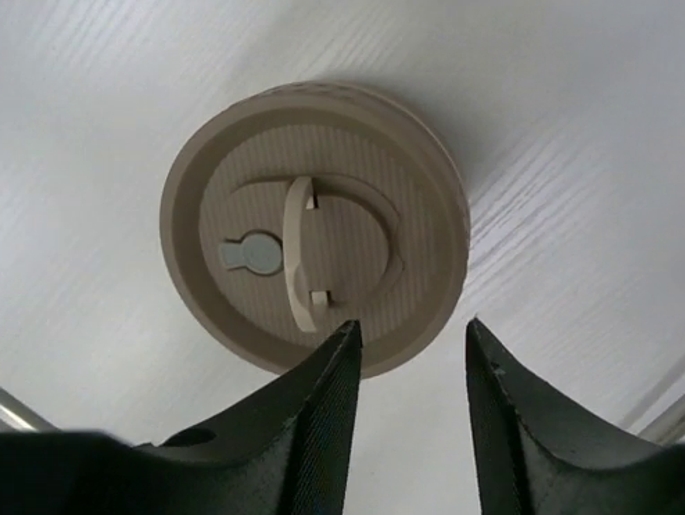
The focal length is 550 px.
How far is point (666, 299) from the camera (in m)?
0.263
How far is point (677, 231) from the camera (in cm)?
25.1
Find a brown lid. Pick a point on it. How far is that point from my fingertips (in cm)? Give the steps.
Where the fingertips would meet: at (410, 328), depth ≈ 14.9 cm
Brown lid: at (315, 211), depth ≈ 19.5 cm
Forward = object depth - fingertip depth = 19.5 - 14.9 = 4.6 cm
Right of the fingertips ≈ -3.5 cm
Down from the fingertips ≈ -3.6 cm
Distance = √(forward² + right² + down²) = √(4.6² + (-3.5)² + (-3.6)²) = 6.8 cm
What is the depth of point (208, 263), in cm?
20.8
